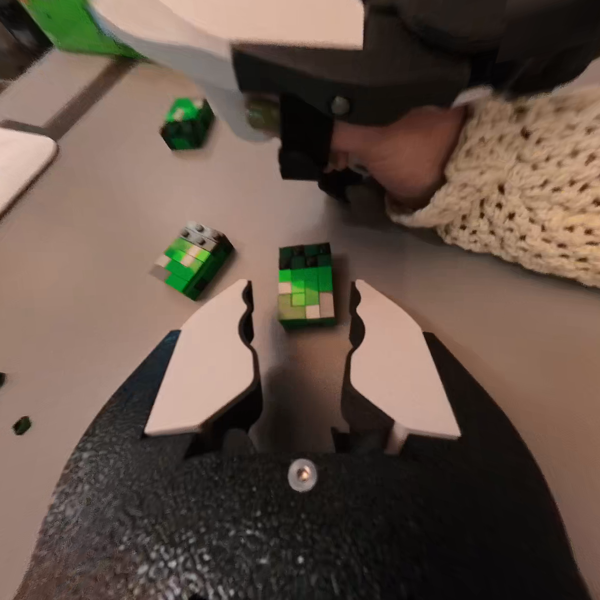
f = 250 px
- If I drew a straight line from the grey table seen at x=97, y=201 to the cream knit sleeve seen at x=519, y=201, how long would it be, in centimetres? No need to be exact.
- about 32 centimetres
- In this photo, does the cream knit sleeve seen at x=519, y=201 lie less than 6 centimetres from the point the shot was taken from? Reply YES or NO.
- NO
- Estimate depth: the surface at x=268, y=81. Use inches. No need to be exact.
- about 3 inches
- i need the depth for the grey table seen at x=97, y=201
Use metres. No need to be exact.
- about 0.23 metres
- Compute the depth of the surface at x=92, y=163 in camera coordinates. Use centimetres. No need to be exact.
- about 26 centimetres
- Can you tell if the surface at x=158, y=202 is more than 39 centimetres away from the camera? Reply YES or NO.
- NO
